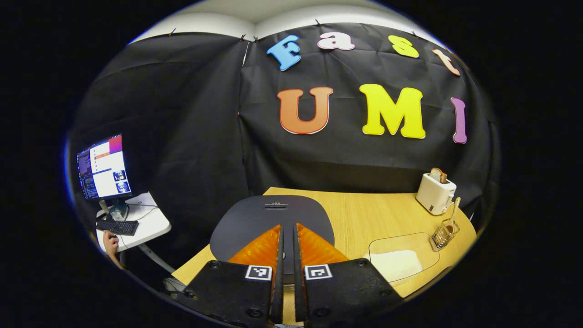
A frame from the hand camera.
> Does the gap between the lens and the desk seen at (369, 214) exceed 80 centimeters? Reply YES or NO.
NO.
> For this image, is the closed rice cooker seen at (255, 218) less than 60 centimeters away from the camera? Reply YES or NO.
YES.
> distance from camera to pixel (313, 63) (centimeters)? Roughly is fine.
60 centimeters.
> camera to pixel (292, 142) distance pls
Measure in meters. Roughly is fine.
0.74 meters.
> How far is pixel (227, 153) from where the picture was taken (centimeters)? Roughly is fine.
83 centimeters.
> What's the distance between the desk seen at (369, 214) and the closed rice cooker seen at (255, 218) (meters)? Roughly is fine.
0.47 meters.
